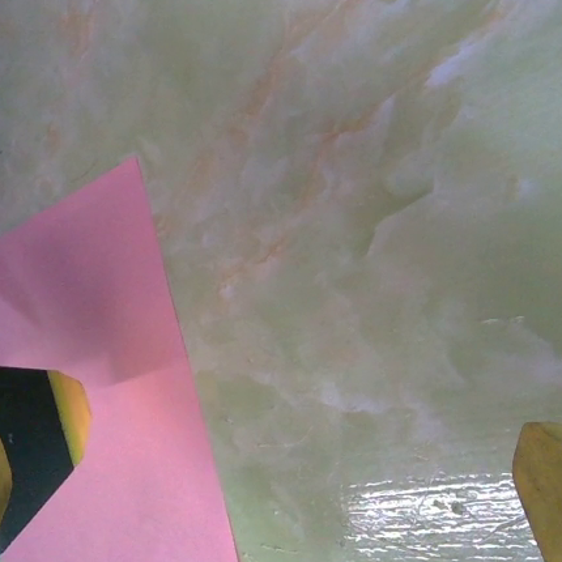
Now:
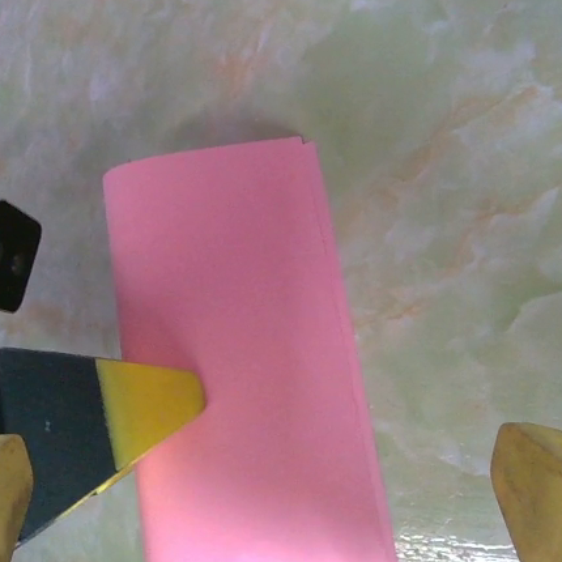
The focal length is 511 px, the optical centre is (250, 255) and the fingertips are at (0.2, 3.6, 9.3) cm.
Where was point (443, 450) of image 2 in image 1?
[322, 392]
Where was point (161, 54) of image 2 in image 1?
[6, 19]
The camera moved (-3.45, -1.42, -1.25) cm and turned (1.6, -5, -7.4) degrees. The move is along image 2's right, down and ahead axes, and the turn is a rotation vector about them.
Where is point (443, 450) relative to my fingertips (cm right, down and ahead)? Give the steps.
In image 1: (322, 392)
Lens distortion: small
Without the rotation = (322, 392) rotated by (-1.6, 5, 7.4) degrees = (349, 421)
Parallax in x = 349 - 443 = -94 px
Pixels from centre = 349 - 250 = 99 px
Depth = (focal length × move right - pixels from centre × move ahead) / parallax = (511 × (-3.45) - 99 × (-1.25)) / (-94) = (-1762.95 - (-123.75)) / (-94) = -1639.2 / (-94) = 17.4 cm
Right of the camera = (x - centre x) × depth / focal length = (443 - 250) × 17.4 / 511 = 6.6 cm
Down from the camera = (y - centre y) × depth / focal length = (450 - 255) × 17.4 / 511 = 6.6 cm
From the fingertips = (right, down, depth) - fingertips = (6.6, 6.6, 17.4) - (0.2, 3.6, 9.3) = (6.4, 3.0, 8.1) cm
Would the fingertips close on that exact spot? no
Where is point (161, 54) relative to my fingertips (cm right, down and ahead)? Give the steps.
In image 1: (6, 19)
Lens distortion: small
Without the rotation = (6, 19) rotated by (-1.6, 5, 7.4) degrees = (91, 19)
Parallax in x = 91 - 161 = -70 px
Pixels from centre = 91 - 250 = -159 px
Depth = (focal length × move right - pixels from centre × move ahead) / parallax = (511 × (-3.45) - (-159) × (-1.25)) / (-70) = (-1762.95 - 198.75) / (-70) = -1961.7 / (-70) = 28.0 cm
Right of the camera = (x - centre x) × depth / focal length = (161 - 250) × 28.0 / 511 = -4.9 cm
Down from the camera = (y - centre y) × depth / focal length = (54 - 255) × 28.0 / 511 = -11.0 cm
From the fingertips = (right, down, depth) - fingertips = (-4.9, -11.0, 28.0) - (0.2, 3.6, 9.3) = (-5.1, -14.6, 18.7) cm
Would the fingertips close on that exact spot? no
